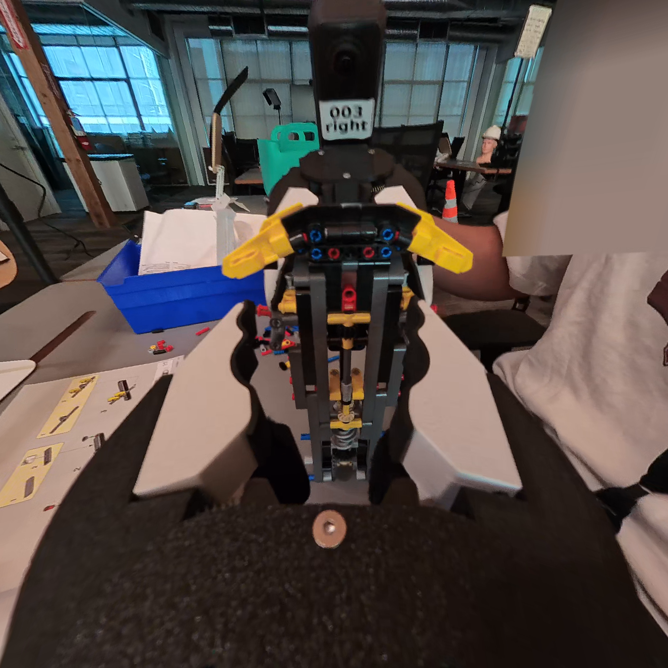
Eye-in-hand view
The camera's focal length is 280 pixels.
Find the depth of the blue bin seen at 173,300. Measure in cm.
44.9 centimeters.
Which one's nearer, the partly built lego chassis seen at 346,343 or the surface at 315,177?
The partly built lego chassis seen at 346,343.
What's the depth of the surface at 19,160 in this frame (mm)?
3947 millimeters.
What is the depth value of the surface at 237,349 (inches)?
3.9 inches.
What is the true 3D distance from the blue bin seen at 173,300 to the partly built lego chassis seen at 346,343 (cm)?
39.8 centimeters.
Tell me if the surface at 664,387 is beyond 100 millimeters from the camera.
Yes.
